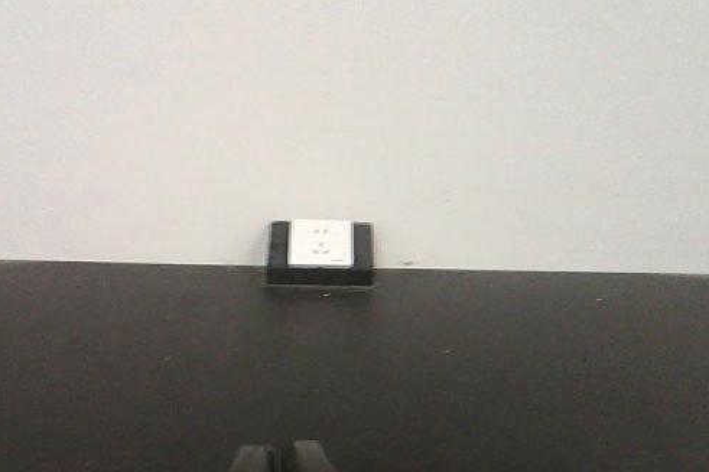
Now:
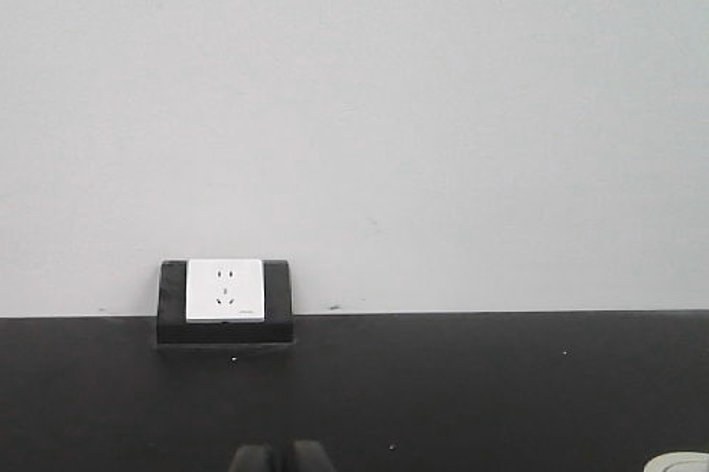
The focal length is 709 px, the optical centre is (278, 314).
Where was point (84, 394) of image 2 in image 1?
[215, 311]
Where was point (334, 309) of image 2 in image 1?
[408, 264]
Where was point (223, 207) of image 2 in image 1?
[321, 177]
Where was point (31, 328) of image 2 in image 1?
[167, 270]
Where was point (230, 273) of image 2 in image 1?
[325, 231]
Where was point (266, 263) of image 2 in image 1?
[355, 224]
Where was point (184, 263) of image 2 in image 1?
[288, 223]
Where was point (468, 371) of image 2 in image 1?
[517, 309]
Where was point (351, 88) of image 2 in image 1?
[429, 82]
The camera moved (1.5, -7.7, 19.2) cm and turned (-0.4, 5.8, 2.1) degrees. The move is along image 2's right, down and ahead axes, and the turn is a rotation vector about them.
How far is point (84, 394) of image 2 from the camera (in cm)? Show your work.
In image 1: (215, 311)
Lens distortion: small
Without the rotation = (215, 311) rotated by (0.4, -5.8, -2.1) degrees = (142, 310)
Disparity in y = 310 - 394 = -84 px
Pixels from centre = 310 - 314 = -4 px
Depth = (focal length * move down - pixels from centre * move ahead) / disparity = (709 * (-7.7) - (-4) * 19.2) / (-84) = (-5459.3 - (-76.8)) / (-84) = -5382.5 / (-84) = 64.1 cm
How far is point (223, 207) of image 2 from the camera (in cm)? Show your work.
In image 1: (321, 177)
Lens distortion: small
Without the rotation = (321, 177) rotated by (0.4, -5.8, -2.1) degrees = (244, 172)
Disparity in y = 172 - 207 = -35 px
Pixels from centre = 172 - 314 = -142 px
Depth = (focal length * move down - pixels from centre * move ahead) / disparity = (709 * (-7.7) - (-142) * 19.2) / (-35) = (-5459.3 - (-2726.4)) / (-35) = -2732.9 / (-35) = 78.1 cm
